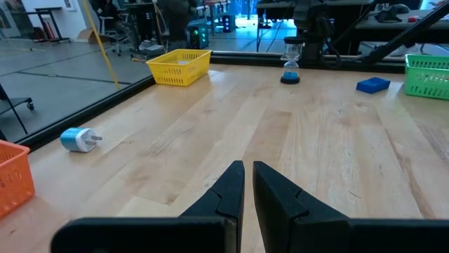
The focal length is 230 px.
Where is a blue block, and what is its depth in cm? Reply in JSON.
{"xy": [372, 85], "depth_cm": 45.4}
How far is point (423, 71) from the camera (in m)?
0.410
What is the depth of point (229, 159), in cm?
29.5
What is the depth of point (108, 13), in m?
3.643
